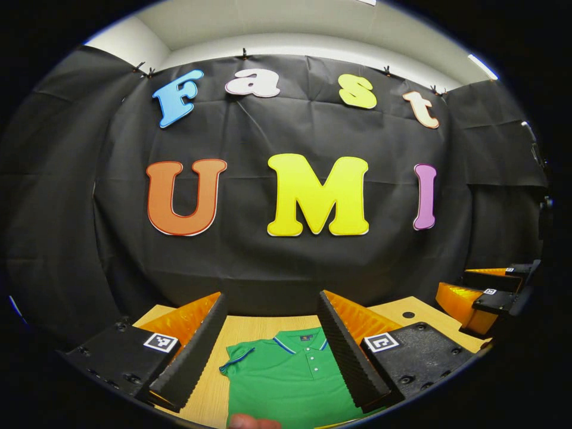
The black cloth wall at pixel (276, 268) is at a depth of 22.9 inches.
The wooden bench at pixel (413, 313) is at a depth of 19.8 inches.
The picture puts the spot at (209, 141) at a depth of 23.1 inches.
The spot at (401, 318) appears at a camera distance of 19.3 inches.
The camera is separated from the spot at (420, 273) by 24.7 inches.
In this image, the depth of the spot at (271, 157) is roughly 23.4 inches.
